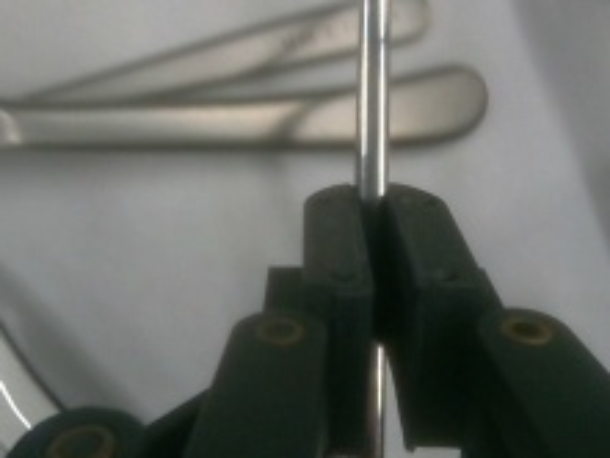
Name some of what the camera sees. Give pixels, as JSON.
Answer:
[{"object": "rod", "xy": [374, 4]}]

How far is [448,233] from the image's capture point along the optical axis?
0.276ft

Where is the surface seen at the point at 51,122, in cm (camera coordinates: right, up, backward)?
(-5.3, 2.2, -12.4)

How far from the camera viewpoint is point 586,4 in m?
0.15

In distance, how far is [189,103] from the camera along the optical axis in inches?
5.21

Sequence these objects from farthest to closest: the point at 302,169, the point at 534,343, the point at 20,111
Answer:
the point at 302,169, the point at 20,111, the point at 534,343

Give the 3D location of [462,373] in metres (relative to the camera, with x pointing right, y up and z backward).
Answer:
(0.019, -0.017, -0.072)

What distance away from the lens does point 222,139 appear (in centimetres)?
13.4

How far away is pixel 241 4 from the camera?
0.461ft

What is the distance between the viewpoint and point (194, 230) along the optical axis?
0.14 m

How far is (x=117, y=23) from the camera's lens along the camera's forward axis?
137 mm

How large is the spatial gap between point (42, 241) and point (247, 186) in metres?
0.05

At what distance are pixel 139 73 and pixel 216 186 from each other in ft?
0.10

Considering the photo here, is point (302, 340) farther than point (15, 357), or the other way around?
point (15, 357)

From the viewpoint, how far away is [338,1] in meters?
0.14

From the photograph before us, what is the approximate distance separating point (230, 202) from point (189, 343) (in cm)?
3.4

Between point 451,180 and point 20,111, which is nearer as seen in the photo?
point 20,111

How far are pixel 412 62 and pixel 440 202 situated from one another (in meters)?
0.07
